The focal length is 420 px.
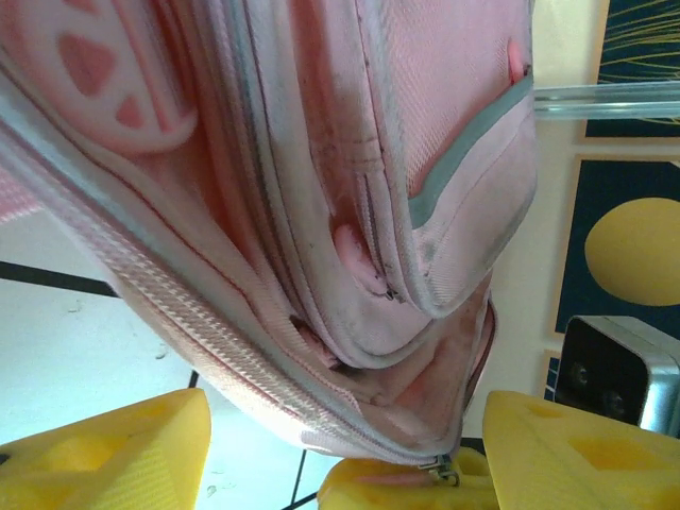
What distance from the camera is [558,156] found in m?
0.753

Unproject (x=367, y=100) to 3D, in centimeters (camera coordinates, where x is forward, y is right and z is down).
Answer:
(9.6, 0.7, -3.6)

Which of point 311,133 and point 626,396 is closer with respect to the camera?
point 311,133

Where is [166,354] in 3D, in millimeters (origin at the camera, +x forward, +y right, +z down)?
(141, -58, 33)

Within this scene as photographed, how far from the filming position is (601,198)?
71.0 cm

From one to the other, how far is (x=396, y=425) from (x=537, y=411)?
6.5 centimetres

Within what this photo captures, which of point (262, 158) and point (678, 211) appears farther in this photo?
point (678, 211)

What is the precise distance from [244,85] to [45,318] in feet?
0.259

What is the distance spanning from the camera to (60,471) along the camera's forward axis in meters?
0.061

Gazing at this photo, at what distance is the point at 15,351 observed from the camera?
103mm

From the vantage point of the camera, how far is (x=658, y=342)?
13.5 centimetres

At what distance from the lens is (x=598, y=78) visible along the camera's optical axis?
0.700 m

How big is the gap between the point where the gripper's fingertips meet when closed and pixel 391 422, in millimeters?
47

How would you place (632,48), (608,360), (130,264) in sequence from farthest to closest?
1. (632,48)
2. (608,360)
3. (130,264)

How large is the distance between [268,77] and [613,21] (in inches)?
27.78

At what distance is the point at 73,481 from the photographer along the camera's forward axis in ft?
0.192

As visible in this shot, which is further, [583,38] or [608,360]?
[583,38]

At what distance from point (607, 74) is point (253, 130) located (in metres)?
0.806

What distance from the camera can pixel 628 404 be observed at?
129 millimetres

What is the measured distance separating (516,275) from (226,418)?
26.30 inches

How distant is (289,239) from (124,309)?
0.059 metres

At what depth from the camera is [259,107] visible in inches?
3.50

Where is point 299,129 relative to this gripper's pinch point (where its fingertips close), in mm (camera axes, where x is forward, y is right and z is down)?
(2, -10, -64)

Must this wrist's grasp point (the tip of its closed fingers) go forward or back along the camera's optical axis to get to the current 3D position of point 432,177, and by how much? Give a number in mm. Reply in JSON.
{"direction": "forward", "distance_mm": 39}

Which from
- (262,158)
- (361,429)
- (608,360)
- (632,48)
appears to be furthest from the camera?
(632,48)

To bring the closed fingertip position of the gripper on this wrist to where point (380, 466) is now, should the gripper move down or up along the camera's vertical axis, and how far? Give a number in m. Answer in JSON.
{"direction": "down", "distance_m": 0.037}

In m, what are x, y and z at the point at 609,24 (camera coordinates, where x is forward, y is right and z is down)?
(0.593, 0.387, -0.331)
